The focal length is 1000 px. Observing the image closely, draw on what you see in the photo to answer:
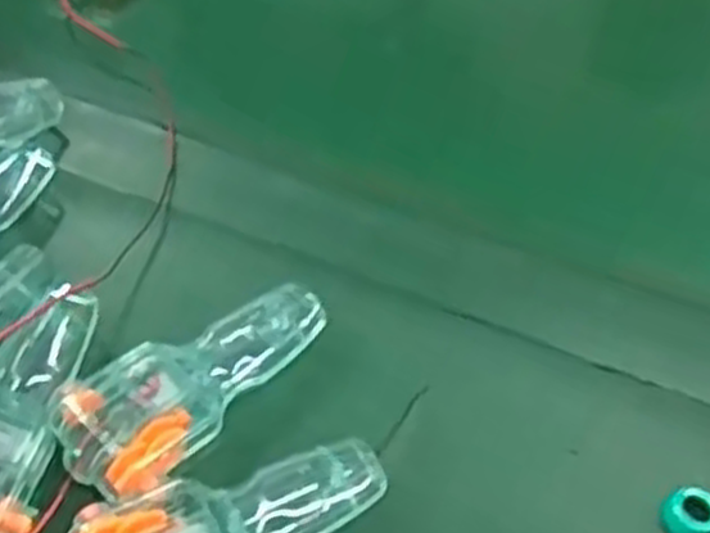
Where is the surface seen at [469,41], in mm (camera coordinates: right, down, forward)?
(150, -305, 1415)

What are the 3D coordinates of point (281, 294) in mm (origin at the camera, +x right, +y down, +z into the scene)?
(-33, 13, 441)

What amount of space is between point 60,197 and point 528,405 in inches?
9.67

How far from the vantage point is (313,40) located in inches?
50.21

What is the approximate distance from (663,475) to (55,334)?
0.264 meters

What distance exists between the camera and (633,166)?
145.5 cm

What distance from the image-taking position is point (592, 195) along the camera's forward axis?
149.1 centimetres

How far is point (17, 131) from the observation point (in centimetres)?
48.9

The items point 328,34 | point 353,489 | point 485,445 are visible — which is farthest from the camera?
point 328,34

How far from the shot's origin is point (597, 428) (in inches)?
17.59

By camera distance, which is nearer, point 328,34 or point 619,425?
point 619,425

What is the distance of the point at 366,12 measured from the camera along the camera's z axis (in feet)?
4.114

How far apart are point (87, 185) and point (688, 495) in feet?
1.016

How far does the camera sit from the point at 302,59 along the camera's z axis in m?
1.299

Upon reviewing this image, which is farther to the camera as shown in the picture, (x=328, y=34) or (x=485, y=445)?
(x=328, y=34)

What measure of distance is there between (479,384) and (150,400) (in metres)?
0.148

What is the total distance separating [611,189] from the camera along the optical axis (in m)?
1.481

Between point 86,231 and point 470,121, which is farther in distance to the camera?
point 470,121

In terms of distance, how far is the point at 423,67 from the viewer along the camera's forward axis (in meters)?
1.422

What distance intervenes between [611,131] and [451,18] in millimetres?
273

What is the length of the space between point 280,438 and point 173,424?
0.047 m

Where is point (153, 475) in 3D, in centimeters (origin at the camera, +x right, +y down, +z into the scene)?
(-7.9, 8.2, 38.2)

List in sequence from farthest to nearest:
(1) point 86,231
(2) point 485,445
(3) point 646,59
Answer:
(3) point 646,59
(1) point 86,231
(2) point 485,445
